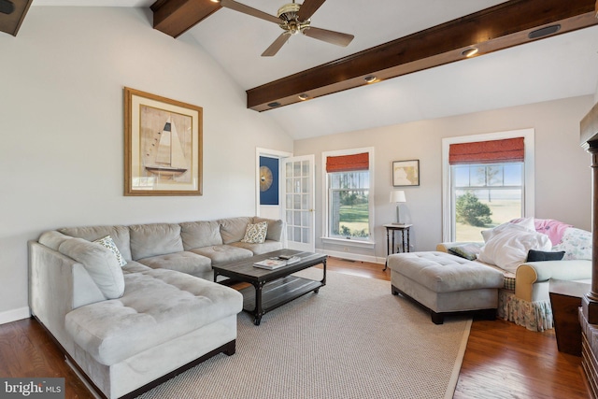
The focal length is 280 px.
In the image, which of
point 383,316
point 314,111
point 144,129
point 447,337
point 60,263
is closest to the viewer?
point 60,263

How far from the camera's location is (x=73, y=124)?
10.3 ft

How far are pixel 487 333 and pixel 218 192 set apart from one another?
3929 mm

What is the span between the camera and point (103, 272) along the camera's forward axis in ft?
6.30

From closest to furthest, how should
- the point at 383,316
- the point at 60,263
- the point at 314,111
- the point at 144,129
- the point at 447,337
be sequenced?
1. the point at 60,263
2. the point at 447,337
3. the point at 383,316
4. the point at 144,129
5. the point at 314,111

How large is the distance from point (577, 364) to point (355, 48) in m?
3.72

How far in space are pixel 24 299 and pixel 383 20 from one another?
476 centimetres

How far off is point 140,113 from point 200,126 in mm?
880

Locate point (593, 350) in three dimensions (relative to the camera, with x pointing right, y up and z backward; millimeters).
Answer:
(1634, -839, -1577)

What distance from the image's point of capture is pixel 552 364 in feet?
6.60

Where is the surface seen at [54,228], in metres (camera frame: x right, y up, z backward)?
(-2.59, -0.31, -3.02)

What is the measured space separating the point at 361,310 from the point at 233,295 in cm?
149

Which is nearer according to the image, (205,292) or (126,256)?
(205,292)

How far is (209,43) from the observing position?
4359 mm

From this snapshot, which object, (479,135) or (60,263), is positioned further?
(479,135)

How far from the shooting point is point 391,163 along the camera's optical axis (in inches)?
197

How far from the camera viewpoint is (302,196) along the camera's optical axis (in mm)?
5852

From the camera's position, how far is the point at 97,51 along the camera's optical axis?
3.32 metres

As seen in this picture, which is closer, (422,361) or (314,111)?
(422,361)

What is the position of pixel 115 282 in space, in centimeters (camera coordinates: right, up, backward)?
(-128, -58, -198)

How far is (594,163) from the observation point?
1.65m

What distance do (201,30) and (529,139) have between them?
4840mm

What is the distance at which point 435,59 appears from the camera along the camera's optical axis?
10.5ft
